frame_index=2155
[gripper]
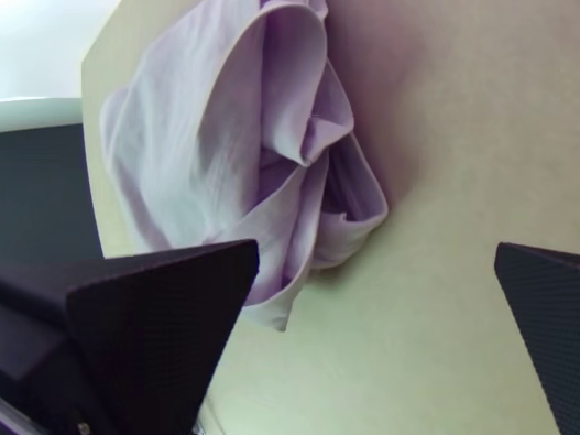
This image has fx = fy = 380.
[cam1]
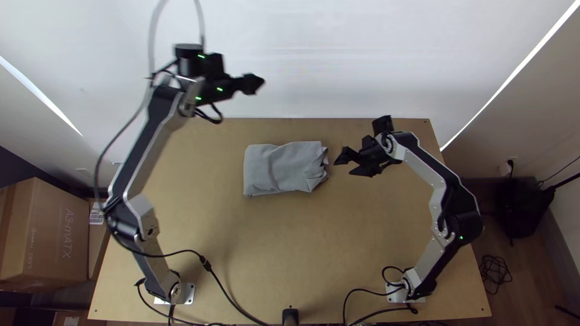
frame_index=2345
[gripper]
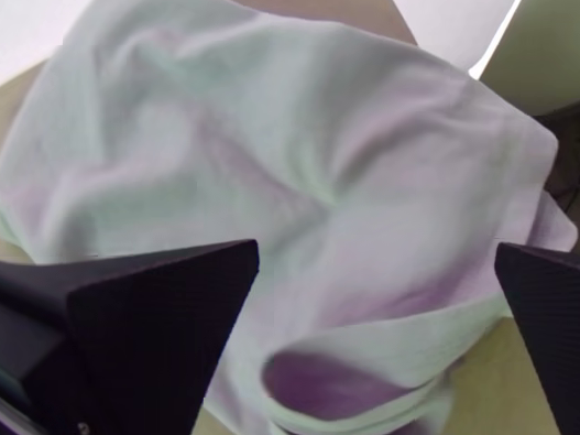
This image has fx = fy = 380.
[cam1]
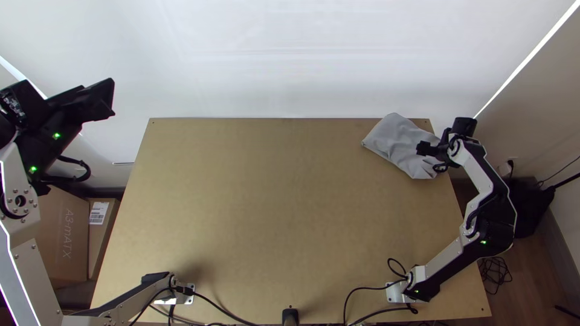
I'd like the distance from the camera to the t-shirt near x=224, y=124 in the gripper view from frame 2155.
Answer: 165 millimeters
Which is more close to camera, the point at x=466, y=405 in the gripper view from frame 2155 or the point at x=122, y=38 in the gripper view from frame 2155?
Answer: the point at x=466, y=405 in the gripper view from frame 2155
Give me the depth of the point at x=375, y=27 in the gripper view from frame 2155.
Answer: 166 millimeters
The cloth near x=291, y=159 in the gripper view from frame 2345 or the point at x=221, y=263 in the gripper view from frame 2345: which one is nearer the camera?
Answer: the point at x=221, y=263 in the gripper view from frame 2345
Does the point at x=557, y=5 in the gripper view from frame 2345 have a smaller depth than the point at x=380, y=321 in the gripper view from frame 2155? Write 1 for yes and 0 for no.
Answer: 0
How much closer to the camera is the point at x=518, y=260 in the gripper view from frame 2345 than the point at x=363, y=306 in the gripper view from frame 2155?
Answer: 129 millimeters
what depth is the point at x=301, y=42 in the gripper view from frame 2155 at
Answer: 147 millimeters
